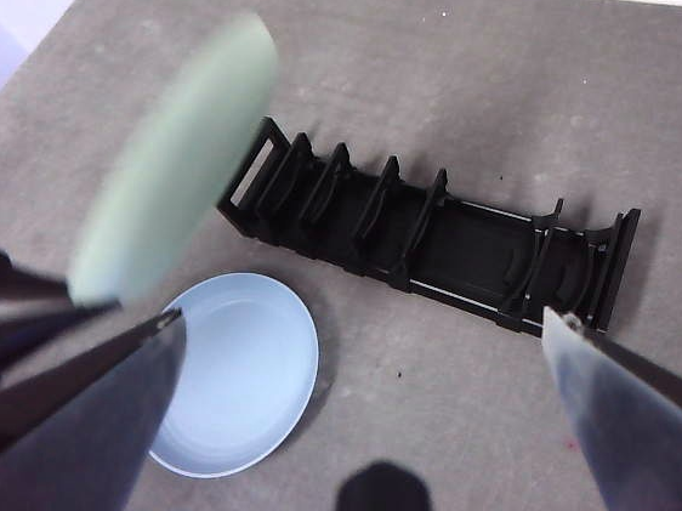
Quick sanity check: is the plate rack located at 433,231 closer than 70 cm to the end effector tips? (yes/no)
Yes.
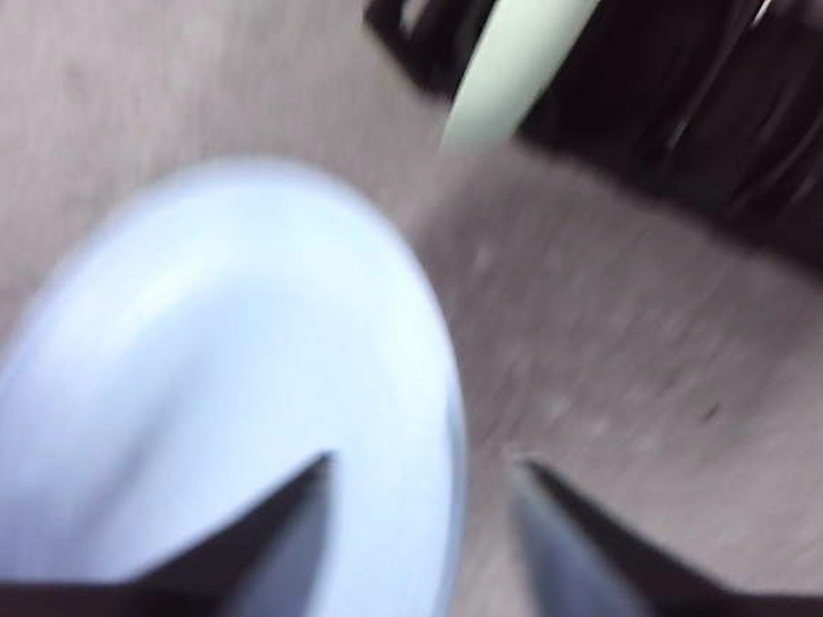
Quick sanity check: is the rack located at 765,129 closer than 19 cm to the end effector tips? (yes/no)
No.
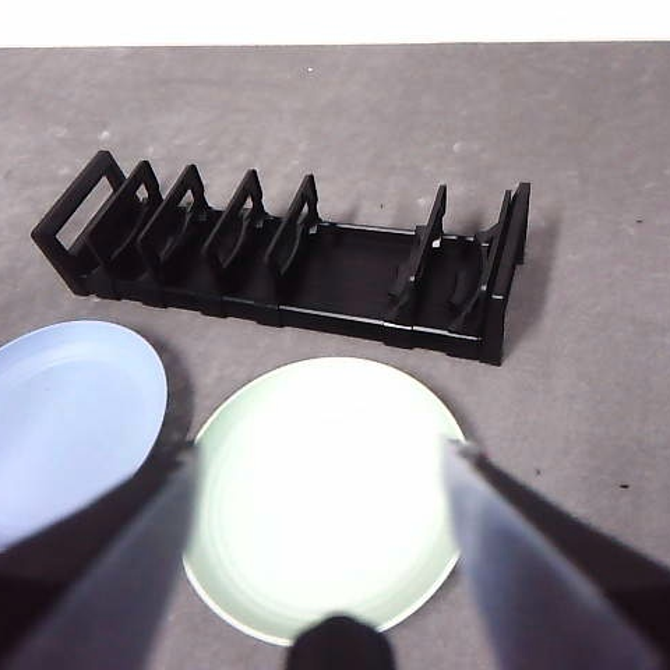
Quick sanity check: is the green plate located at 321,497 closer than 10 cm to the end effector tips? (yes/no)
No.
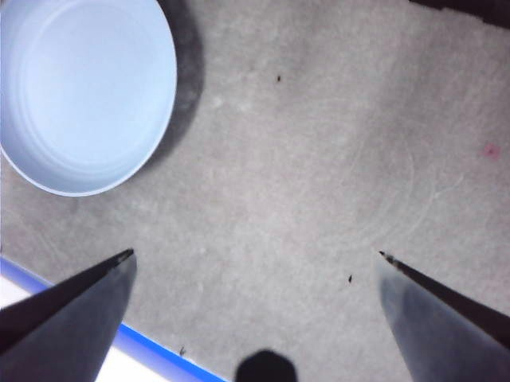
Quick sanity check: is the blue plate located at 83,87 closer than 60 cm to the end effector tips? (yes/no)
Yes.
